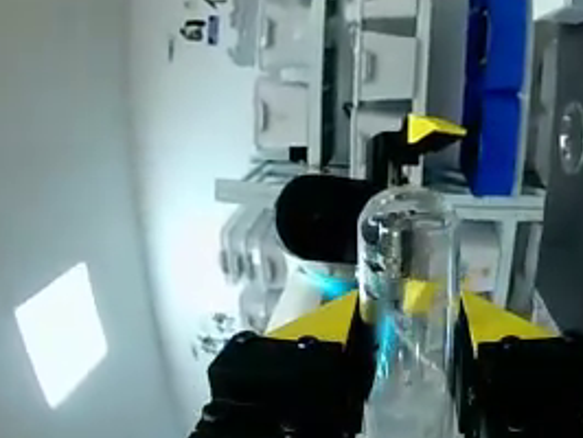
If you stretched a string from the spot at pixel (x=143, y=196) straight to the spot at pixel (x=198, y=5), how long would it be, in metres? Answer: Just about 1.201 metres.
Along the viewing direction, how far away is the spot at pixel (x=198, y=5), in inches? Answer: Close to 92.3 inches.
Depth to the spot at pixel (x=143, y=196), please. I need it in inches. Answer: It's roughly 112.0 inches from the lens.
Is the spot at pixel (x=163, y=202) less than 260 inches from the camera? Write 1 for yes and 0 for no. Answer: 1
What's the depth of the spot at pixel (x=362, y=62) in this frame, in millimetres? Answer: It's roughly 1635 millimetres from the lens.
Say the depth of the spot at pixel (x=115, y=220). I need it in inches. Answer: Somewhere near 106.6 inches.
